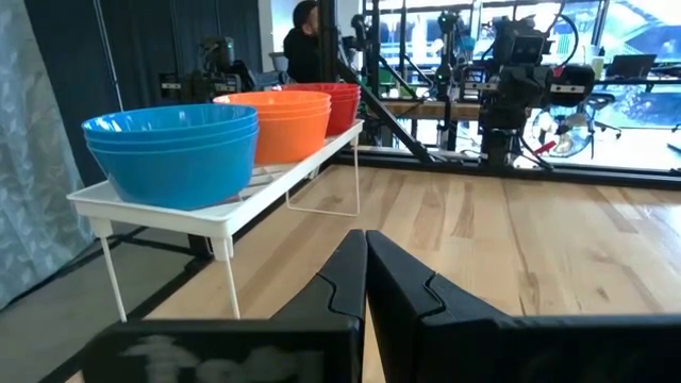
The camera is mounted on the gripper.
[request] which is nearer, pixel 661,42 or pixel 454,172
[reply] pixel 454,172
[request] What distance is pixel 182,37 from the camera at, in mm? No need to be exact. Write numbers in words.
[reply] two thousand seven hundred thirty-eight millimetres
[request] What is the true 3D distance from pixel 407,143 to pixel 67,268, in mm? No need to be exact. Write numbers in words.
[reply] two thousand one hundred thirty-four millimetres
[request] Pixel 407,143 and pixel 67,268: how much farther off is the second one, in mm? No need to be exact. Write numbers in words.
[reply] one thousand one hundred eighty-nine millimetres
